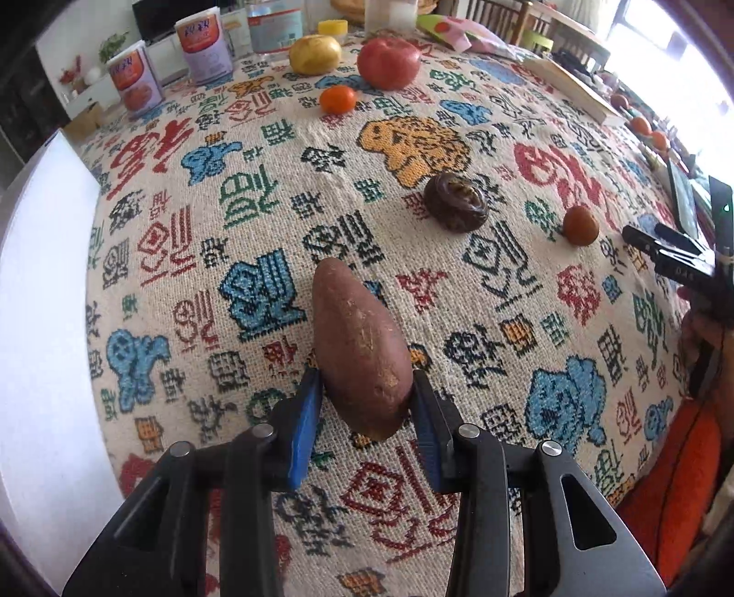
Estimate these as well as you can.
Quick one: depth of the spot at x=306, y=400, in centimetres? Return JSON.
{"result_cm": 8.9}
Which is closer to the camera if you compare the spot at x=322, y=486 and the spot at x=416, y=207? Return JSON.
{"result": "spot at x=322, y=486"}
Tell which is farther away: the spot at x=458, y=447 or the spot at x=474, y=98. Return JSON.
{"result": "spot at x=474, y=98"}
